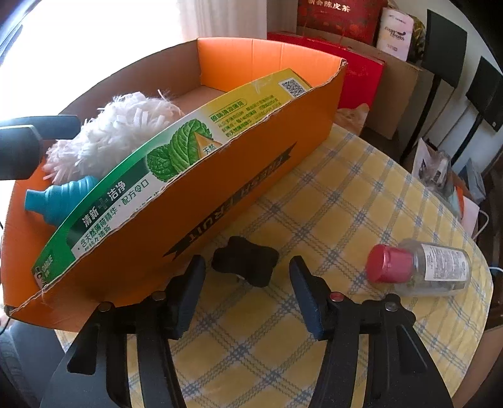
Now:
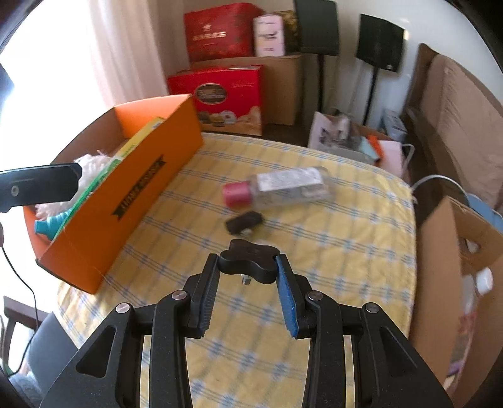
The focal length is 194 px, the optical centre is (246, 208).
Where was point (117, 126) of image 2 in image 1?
[195, 65]
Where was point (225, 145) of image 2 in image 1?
[359, 154]
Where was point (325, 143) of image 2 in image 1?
[423, 180]
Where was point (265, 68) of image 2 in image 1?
[386, 66]
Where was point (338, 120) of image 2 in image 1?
[438, 159]
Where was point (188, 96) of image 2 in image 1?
[342, 61]
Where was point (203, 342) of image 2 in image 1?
out of view
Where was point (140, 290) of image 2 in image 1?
[192, 368]
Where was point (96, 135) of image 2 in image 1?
[161, 70]
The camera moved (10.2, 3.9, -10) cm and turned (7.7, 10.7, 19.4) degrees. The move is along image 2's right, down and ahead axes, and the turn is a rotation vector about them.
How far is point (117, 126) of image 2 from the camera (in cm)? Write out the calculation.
Match in image 1: (195, 65)
Lens distortion: too large to triangulate
Depth by eye ≈ 34.7 cm
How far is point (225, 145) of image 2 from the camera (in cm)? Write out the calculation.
Match in image 1: (359, 154)
Lens distortion: too large to triangulate
Depth by eye ≈ 31.0 cm
